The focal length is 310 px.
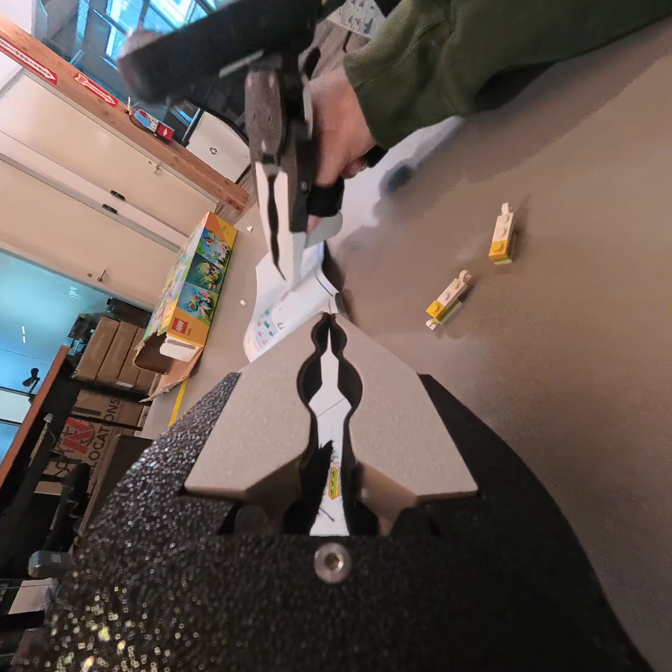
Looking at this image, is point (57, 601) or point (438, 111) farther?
point (438, 111)

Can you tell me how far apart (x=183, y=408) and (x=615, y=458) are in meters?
0.477

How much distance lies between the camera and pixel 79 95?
8.700 feet

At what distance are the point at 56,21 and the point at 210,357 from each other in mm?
5670

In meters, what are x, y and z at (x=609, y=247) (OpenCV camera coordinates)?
(0.116, -0.037, 0.136)

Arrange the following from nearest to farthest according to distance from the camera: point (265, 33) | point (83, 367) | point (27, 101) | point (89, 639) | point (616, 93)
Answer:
point (89, 639)
point (616, 93)
point (265, 33)
point (83, 367)
point (27, 101)

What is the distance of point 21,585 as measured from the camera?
2444 mm

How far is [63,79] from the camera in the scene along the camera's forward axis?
2552 millimetres

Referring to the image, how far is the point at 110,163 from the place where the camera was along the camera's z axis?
13.003ft

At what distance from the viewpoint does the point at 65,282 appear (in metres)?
3.309

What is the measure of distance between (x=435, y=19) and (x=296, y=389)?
23.9 cm

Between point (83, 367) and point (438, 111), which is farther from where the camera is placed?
point (83, 367)

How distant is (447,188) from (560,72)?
3.21 inches

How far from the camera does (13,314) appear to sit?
2940 mm

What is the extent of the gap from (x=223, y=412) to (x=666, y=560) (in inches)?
5.34

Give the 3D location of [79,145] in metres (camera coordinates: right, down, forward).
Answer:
(-3.102, -2.279, 3.756)

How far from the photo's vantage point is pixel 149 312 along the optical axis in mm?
3835

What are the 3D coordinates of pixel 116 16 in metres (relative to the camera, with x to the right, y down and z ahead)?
(-2.768, -3.998, 4.000)

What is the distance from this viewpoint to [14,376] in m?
2.816

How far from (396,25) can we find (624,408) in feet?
0.817

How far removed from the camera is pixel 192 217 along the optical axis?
4.577 meters

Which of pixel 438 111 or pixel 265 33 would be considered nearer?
pixel 265 33

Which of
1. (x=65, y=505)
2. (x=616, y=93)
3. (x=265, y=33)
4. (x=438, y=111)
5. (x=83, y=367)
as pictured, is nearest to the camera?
(x=616, y=93)
